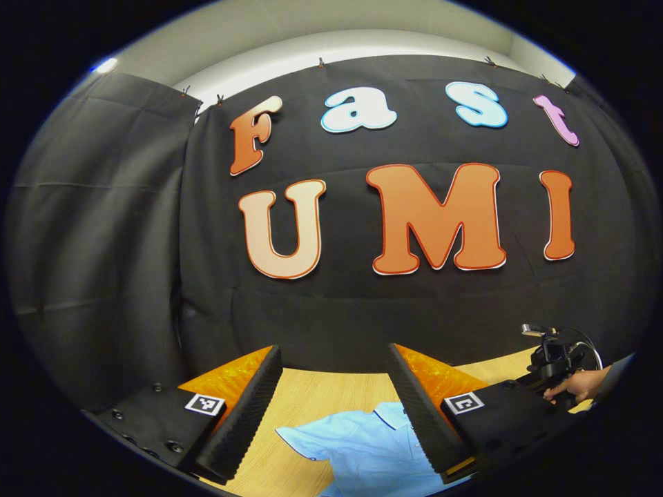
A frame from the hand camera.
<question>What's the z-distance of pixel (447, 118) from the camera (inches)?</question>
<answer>Around 20.3 inches.</answer>
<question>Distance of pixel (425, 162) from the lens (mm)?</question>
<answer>Around 536 millimeters.</answer>
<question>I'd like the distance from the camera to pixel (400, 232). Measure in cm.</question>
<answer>Around 54.9 centimeters.</answer>
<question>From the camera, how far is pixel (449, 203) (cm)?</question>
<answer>Around 50.9 centimeters.</answer>
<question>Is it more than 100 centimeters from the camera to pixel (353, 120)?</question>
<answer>No.</answer>
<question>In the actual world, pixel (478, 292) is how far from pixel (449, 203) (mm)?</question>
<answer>Around 288 millimeters.</answer>
